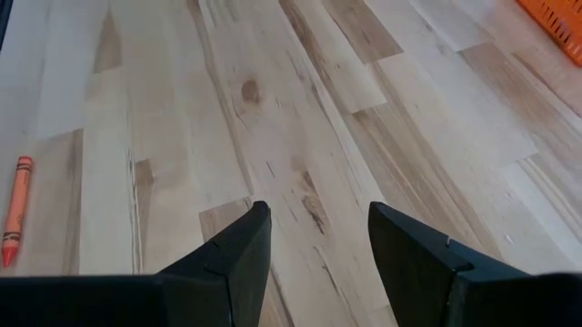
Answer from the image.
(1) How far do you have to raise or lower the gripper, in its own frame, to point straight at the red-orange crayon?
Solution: down by 6.7 cm
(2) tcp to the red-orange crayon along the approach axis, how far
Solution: 8.9 cm
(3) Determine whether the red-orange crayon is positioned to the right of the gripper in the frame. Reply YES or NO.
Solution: NO
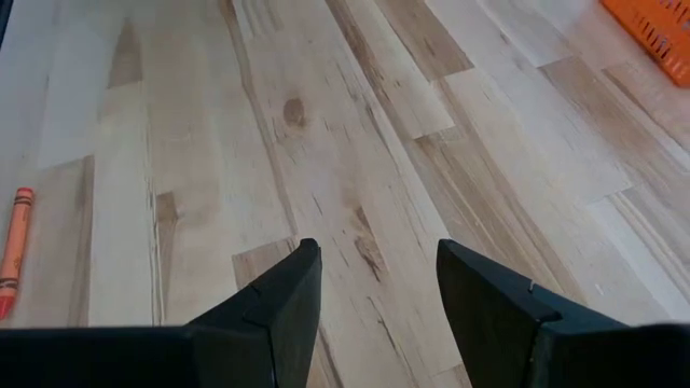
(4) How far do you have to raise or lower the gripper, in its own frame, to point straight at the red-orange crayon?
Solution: down by 6.5 cm
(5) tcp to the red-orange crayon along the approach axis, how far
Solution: 9.0 cm
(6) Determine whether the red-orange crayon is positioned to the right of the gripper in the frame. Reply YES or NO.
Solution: NO
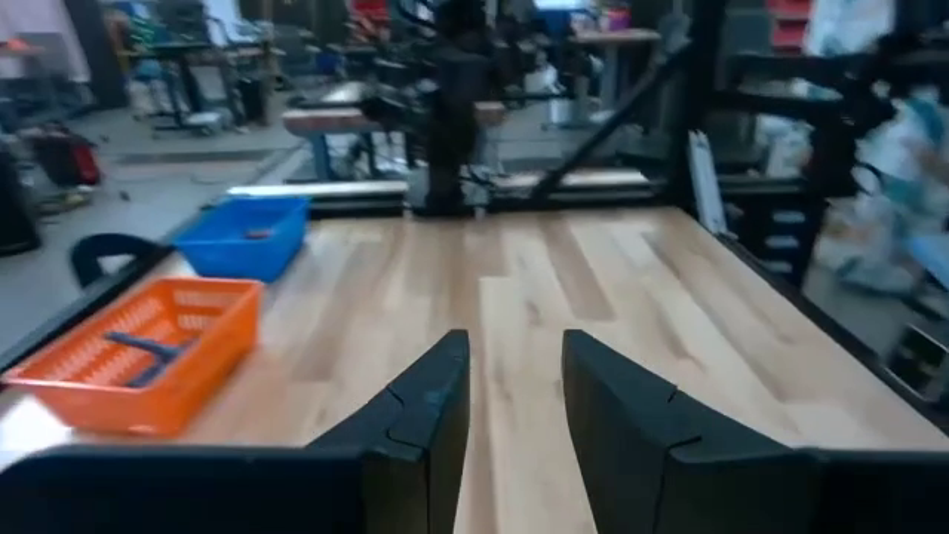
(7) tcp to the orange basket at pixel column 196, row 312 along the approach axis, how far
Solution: 31.9 cm
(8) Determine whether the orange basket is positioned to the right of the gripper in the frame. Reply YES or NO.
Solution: NO
